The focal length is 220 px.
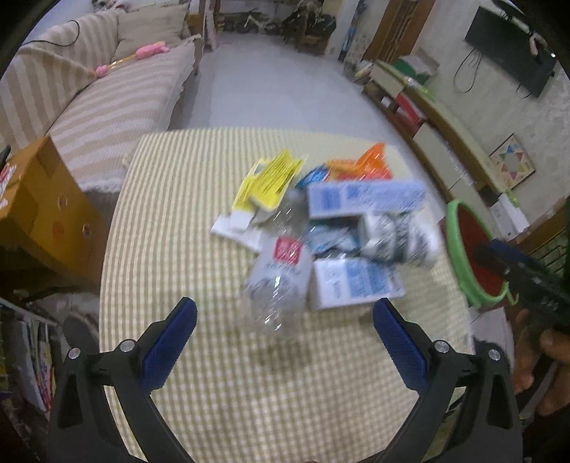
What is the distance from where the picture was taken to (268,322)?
6.41 inches

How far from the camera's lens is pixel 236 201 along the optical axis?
25.9 centimetres

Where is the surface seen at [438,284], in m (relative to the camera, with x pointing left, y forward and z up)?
(-0.251, 0.289, -0.073)

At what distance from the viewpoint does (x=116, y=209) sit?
0.240 m

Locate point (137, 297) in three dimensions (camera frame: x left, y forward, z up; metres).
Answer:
(0.166, 0.199, -0.065)

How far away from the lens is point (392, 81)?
128.4cm

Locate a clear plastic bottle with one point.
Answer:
(278, 281)

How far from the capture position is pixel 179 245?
9.39 inches

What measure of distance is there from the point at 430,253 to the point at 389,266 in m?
0.058

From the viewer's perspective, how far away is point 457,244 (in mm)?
299

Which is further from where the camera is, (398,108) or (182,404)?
(398,108)

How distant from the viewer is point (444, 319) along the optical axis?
262mm

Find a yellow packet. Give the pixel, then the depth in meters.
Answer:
(267,178), 0.255 meters

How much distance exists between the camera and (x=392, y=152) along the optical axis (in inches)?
16.96

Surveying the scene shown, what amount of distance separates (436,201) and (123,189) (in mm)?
1487

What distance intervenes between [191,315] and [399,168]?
465mm

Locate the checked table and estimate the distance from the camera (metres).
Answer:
(200, 199), 0.276 metres

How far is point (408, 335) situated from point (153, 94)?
2.647 ft

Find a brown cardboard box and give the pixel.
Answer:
[39, 199]

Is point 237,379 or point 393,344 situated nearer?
point 393,344

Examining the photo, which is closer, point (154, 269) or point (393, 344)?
point (393, 344)
